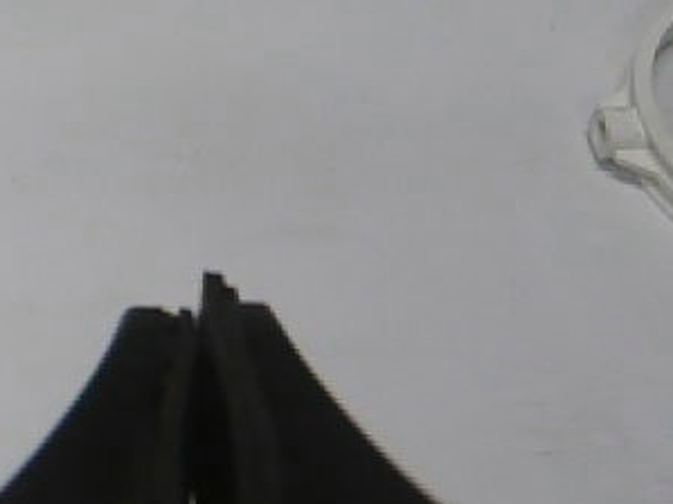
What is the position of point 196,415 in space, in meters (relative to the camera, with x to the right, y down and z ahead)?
(-0.014, 0.016, 0.114)

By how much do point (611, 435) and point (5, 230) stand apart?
0.196 metres

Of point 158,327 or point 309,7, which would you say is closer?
point 158,327

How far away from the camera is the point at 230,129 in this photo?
38.5cm

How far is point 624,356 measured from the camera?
1.188 feet

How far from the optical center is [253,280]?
35.7 centimetres

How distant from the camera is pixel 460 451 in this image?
13.31 inches

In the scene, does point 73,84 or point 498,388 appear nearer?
point 498,388

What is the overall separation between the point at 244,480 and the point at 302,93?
319mm

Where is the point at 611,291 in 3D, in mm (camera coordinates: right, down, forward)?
(87, 12, 373)

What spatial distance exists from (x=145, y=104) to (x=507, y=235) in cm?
13.2

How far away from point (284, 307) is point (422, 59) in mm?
117

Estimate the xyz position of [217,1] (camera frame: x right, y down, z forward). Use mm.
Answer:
(-45, -96, 415)

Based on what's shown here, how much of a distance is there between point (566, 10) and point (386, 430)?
0.191 meters

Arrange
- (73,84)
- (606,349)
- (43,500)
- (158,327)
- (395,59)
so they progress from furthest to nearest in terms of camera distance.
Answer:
1. (395,59)
2. (73,84)
3. (606,349)
4. (158,327)
5. (43,500)

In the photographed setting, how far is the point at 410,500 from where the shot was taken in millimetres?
85

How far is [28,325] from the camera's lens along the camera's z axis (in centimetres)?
33.7

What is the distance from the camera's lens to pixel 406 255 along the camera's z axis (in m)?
0.369

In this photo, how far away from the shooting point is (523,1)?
1.428 feet

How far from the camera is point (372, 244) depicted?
1.213 ft

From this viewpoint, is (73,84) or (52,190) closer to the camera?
(52,190)

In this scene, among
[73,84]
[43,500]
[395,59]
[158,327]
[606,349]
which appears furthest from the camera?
[395,59]
